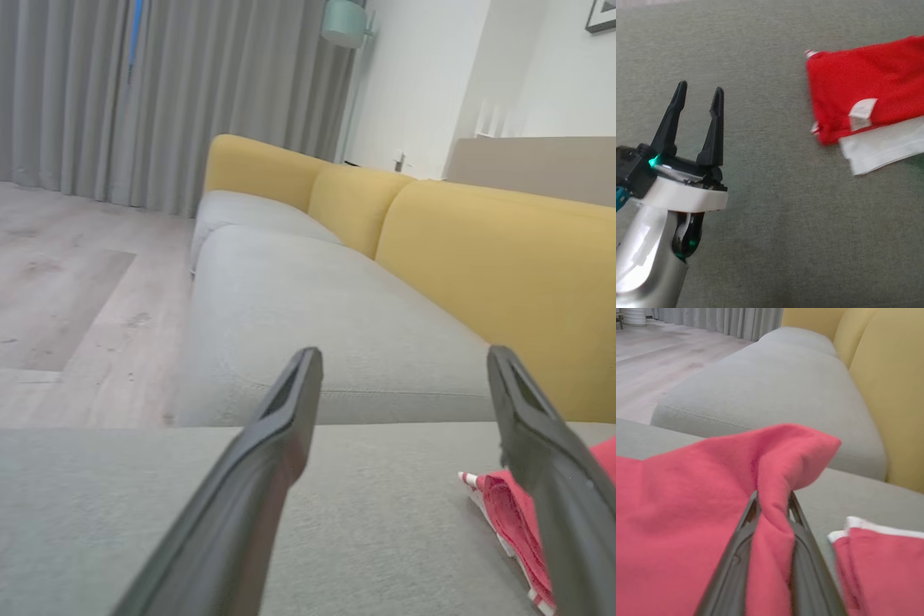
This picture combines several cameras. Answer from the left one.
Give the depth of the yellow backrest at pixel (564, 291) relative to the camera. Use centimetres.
70.2 centimetres
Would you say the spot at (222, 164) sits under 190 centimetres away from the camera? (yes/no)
no
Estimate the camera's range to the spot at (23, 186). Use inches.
126.3 inches
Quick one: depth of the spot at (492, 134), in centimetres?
170.3 centimetres
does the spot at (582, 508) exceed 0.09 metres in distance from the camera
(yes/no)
no
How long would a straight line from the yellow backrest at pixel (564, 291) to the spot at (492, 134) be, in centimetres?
127.3 centimetres
